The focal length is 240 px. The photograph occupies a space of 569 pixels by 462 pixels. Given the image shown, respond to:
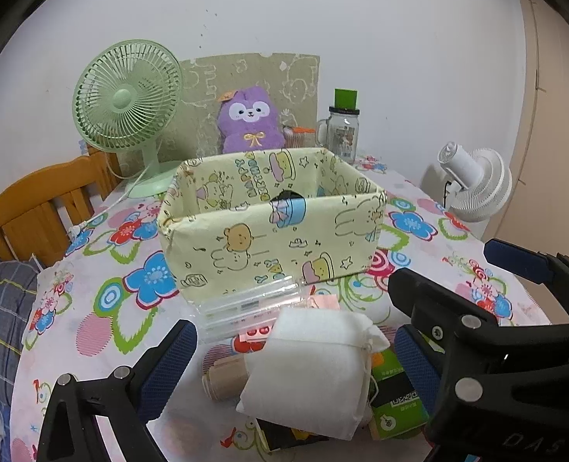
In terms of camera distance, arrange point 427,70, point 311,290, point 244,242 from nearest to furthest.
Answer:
1. point 244,242
2. point 311,290
3. point 427,70

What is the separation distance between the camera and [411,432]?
4.28 inches

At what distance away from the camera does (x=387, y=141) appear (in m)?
0.681

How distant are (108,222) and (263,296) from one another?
351mm

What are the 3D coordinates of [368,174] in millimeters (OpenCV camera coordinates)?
(190, -132, 510)

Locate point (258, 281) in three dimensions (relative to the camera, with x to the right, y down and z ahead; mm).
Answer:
(-23, 45, 209)

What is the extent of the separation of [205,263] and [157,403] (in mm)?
123

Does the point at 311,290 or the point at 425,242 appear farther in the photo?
the point at 425,242

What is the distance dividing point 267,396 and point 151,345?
130mm

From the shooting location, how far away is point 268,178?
31.3 cm

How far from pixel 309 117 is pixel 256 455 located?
26.86 inches

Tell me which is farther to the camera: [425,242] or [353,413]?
[425,242]

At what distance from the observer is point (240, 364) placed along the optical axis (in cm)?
15.3

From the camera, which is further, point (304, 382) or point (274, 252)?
point (274, 252)

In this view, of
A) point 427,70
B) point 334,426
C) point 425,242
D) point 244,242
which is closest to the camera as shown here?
point 334,426

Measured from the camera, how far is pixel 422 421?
99 millimetres

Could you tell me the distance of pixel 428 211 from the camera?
0.380 metres

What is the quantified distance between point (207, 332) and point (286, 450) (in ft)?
0.388

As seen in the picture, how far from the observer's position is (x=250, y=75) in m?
0.507

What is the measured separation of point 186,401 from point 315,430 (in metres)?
0.105

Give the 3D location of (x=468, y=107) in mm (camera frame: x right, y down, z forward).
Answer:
(706, -512, 637)

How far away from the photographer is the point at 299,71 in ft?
1.720

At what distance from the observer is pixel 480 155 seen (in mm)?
593
